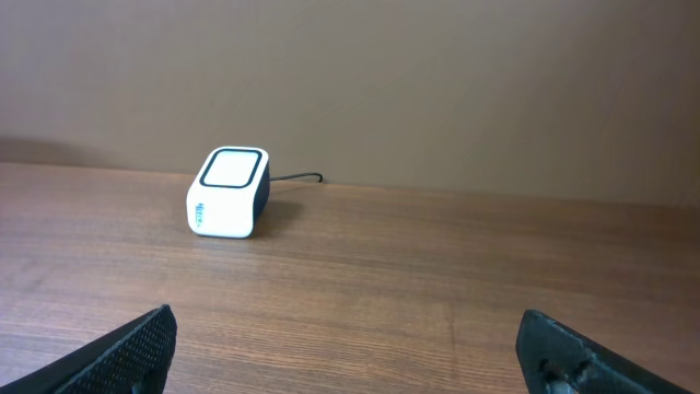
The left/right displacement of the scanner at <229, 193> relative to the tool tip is 15.2 centimetres left.
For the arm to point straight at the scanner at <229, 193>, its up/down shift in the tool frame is 11.3 centimetres down.
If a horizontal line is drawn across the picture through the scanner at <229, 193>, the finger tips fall below it.
